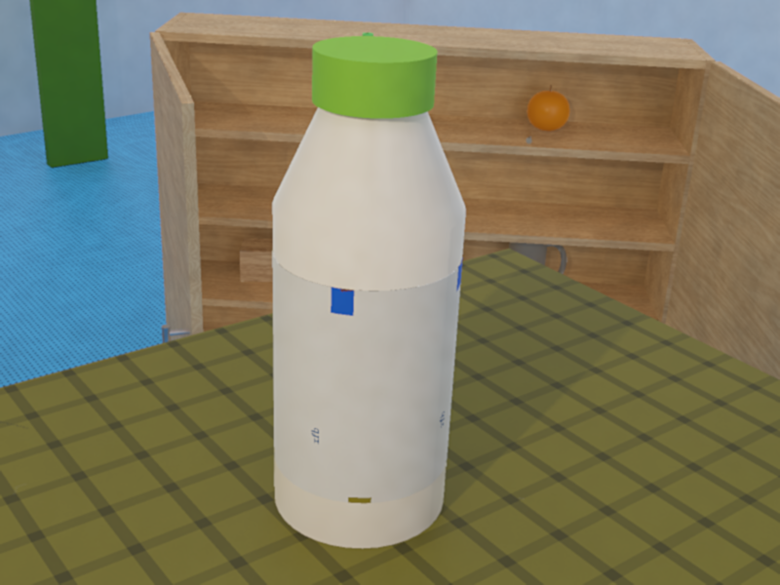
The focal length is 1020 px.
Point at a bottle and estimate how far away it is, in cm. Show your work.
Pixel: (366, 300)
Edges: (369, 36), (369, 547)
Apparent size = 547 − 36 = 511 px
Physical size ≈ 13.5 cm
Depth = focal length × physical size ÷ apparent size = 1020 × 13.5 ÷ 511 = 26.9 cm
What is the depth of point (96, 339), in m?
2.210
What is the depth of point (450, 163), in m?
1.763
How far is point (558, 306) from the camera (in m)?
0.423
